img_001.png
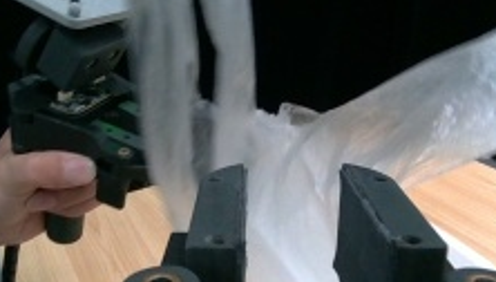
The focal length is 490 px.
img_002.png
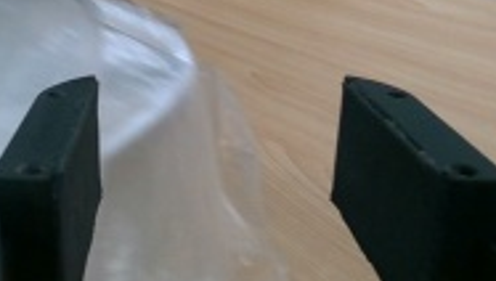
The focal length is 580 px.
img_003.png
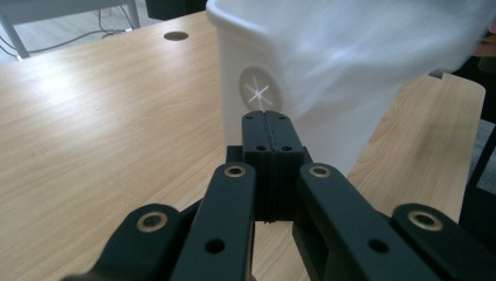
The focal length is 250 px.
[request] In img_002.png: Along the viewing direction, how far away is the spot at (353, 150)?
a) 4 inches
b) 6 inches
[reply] a)
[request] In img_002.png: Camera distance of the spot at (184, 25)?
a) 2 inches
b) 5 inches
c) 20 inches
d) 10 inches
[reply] c)
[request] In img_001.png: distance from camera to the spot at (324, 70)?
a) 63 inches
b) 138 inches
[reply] a)
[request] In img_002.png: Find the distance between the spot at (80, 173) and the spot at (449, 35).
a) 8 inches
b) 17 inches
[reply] b)
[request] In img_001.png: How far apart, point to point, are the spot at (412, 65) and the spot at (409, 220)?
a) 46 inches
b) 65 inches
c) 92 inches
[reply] b)
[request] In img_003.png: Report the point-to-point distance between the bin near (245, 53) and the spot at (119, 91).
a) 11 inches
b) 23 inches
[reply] a)
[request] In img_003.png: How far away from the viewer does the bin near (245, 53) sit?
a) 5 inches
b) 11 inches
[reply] a)
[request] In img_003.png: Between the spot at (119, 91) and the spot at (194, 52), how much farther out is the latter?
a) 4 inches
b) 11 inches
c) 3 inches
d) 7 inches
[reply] a)
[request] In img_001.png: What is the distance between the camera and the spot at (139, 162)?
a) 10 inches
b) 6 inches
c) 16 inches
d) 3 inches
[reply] a)
